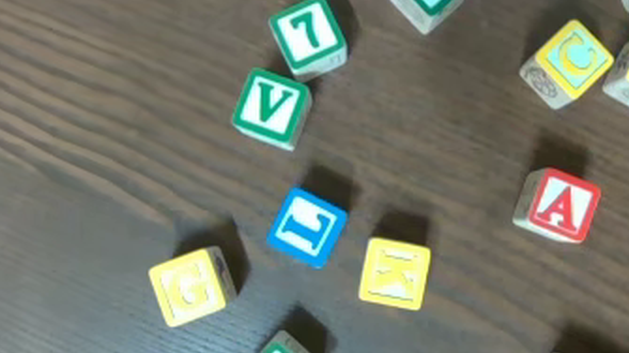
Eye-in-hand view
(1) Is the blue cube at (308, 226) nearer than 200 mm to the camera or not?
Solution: no
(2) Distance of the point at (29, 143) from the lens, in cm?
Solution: 33.8 cm
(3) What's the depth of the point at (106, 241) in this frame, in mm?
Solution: 331 mm
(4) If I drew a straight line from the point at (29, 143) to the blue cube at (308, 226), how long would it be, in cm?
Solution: 16.2 cm
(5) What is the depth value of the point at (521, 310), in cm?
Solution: 31.4 cm
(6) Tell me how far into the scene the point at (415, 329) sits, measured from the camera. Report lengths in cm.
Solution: 31.7 cm
